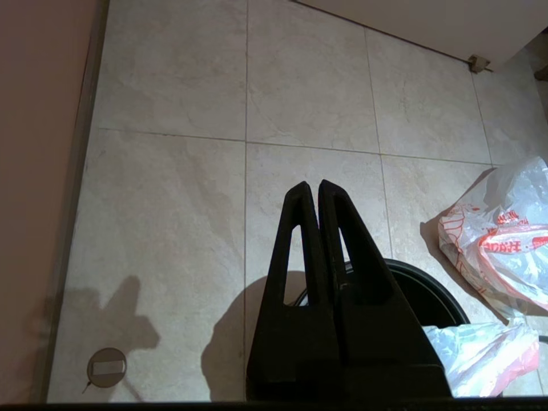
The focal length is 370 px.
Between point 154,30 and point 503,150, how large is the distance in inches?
35.04

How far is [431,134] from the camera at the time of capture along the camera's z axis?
90.3 cm

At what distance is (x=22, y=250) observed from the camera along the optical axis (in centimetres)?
49.4

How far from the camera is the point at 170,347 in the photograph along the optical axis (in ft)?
2.069

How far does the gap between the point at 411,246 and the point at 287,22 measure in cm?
62.7

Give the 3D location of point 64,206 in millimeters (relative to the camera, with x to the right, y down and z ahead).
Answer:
(-346, 2, 621)

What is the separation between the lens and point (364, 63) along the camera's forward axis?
0.945m

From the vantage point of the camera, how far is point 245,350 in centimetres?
65.5

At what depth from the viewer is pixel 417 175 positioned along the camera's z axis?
0.851 meters

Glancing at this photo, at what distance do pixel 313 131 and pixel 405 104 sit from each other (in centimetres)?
26.6

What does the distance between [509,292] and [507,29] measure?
640 millimetres

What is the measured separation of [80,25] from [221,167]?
14.05 inches

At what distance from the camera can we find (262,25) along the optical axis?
0.924 meters

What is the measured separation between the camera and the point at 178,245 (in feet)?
2.273

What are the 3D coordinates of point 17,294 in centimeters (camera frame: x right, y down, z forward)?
(-33.3, 11.6, 48.5)

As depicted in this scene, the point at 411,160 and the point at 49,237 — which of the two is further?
the point at 411,160

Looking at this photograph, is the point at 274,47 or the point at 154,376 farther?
the point at 274,47

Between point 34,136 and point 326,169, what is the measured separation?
0.533 meters

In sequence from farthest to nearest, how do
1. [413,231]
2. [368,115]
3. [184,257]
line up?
[368,115] > [413,231] > [184,257]

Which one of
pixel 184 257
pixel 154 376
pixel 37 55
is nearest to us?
pixel 37 55

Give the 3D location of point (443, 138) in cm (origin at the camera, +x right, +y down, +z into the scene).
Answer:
(41.3, -16.3, 90.4)

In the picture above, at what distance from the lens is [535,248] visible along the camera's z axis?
66.3cm

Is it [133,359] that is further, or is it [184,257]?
[184,257]
